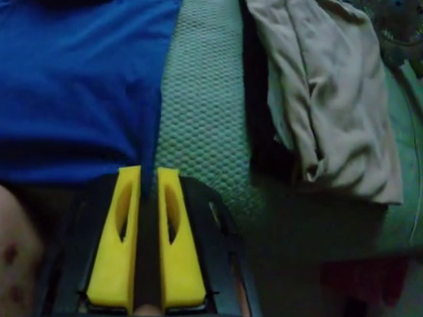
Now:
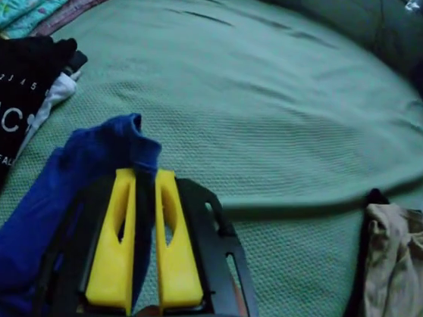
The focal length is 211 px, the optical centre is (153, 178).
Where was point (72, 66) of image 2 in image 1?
out of view
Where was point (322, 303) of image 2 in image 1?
[202, 34]
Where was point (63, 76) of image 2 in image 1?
out of view
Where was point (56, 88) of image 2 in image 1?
out of view
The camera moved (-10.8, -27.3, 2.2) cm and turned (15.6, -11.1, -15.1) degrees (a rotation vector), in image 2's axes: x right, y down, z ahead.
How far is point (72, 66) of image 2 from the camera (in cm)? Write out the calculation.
In image 1: out of view, so can't triangulate
Estimated depth: about 39.2 cm
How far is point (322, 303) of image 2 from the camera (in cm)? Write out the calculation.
In image 1: (202, 34)
Lens distortion: too large to triangulate
Estimated depth: about 21.9 cm
